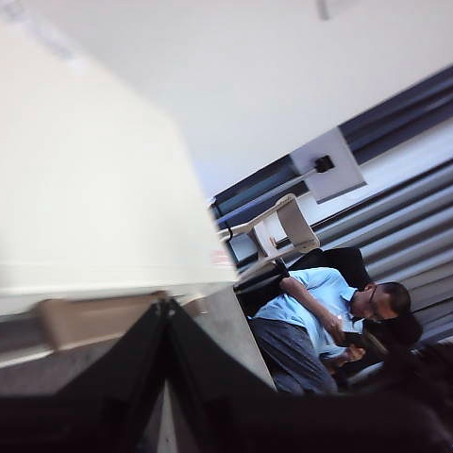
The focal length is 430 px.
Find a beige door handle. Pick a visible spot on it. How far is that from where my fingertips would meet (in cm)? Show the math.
Where the fingertips would meet: at (168, 330), depth: about 12.3 cm
Beige door handle: at (95, 319), depth: about 23.8 cm
Ahead = object depth - fingertip depth = 23.8 - 12.3 = 11.5 cm
Right of the fingertips: about -3.9 cm
Down from the fingertips: about 2.2 cm
Total distance = sqrt(ahead^2 + right^2 + down^2) = sqrt(11.5^2 + (-3.9)^2 + 2.2^2) = 12.3 cm
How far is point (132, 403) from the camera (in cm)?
7.7
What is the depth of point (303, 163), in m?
1.818
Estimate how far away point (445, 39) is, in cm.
121.7
